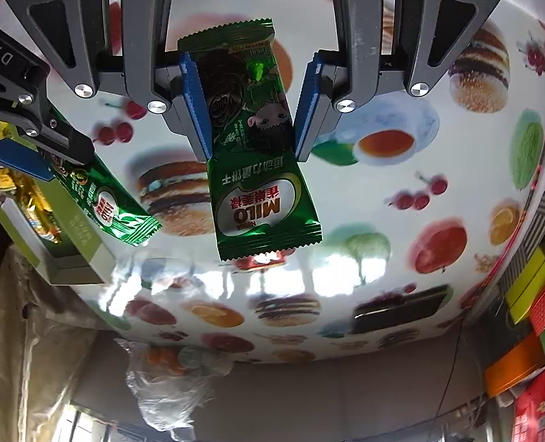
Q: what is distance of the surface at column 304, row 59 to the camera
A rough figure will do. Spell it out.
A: fifteen centimetres
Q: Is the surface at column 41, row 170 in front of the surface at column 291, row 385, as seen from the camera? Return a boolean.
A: true
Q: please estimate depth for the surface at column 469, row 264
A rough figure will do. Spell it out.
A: twenty-nine centimetres
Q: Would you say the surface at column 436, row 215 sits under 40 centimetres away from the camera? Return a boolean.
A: true
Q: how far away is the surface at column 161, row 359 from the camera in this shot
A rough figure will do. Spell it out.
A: forty-two centimetres
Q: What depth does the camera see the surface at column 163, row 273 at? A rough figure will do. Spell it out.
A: twenty-nine centimetres
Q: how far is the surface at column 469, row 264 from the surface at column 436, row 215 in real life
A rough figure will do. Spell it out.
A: fifteen centimetres
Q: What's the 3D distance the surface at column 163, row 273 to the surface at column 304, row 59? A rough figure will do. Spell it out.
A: twenty-eight centimetres
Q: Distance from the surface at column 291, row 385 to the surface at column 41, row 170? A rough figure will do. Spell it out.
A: fifty-six centimetres
